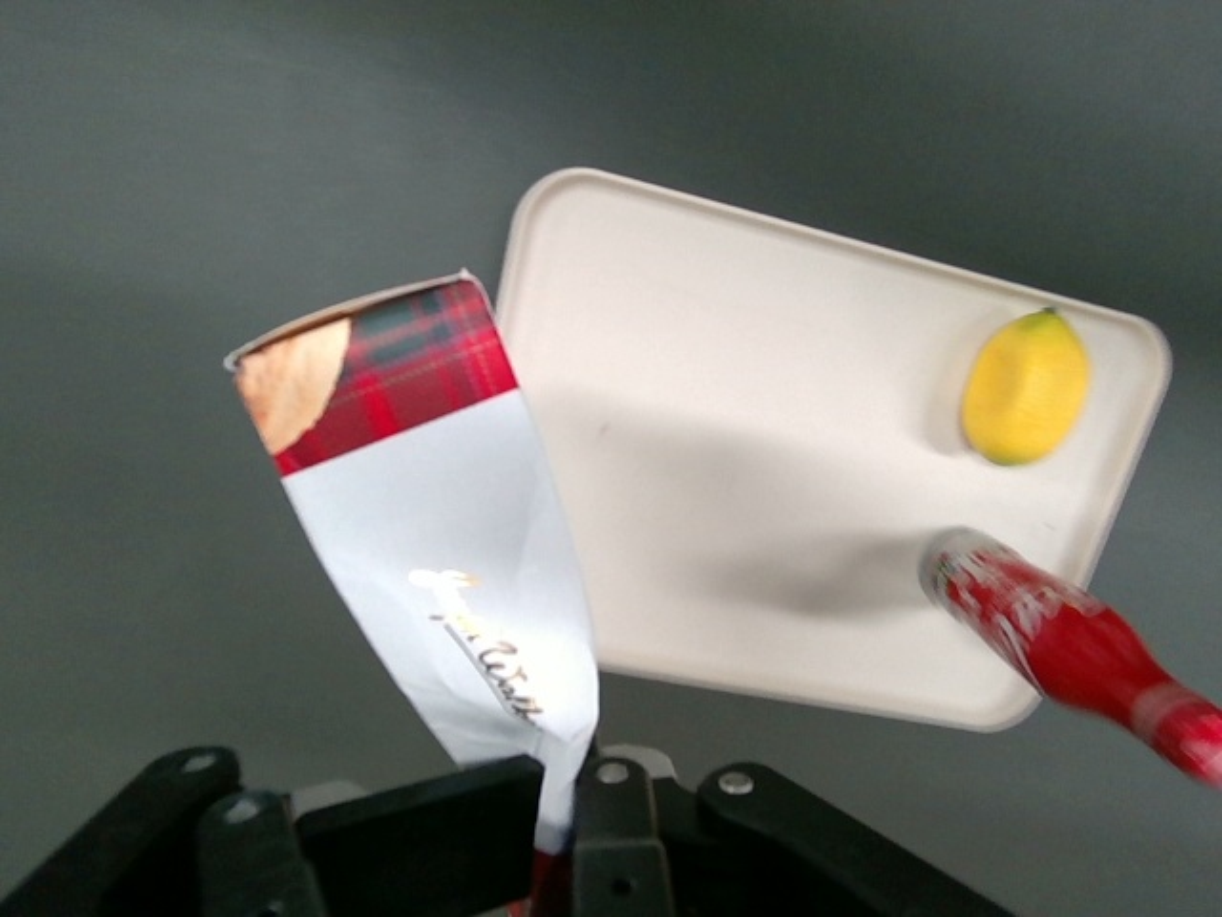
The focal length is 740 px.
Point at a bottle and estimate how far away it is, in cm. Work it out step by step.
Pixel: (1070, 648)
Endpoints: (1054, 698), (1111, 610)
Size in pixels = √((1111 − 1054)² + (698 − 610)²) = 105 px
Physical size ≈ 4.4 cm
Depth = focal length × physical size ÷ size in pixels = 740 × 4.4 ÷ 105 = 31.0 cm
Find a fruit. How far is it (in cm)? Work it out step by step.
Pixel: (1028, 386)
Endpoints: (980, 453), (1070, 328)
Size in pixels = √((1070 − 980)² + (453 − 328)²) = 154 px
Physical size ≈ 7.8 cm
Depth = focal length × physical size ÷ size in pixels = 740 × 7.8 ÷ 154 = 37.5 cm
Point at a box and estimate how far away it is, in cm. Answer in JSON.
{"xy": [430, 518], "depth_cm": 12.3}
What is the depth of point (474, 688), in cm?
12.7
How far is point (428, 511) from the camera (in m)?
0.12
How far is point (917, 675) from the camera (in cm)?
46.8
